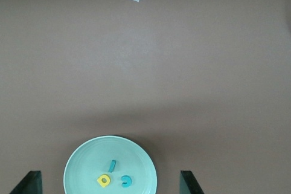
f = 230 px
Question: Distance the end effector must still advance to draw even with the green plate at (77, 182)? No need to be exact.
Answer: About 33 centimeters.

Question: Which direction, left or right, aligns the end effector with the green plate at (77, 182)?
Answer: Left.

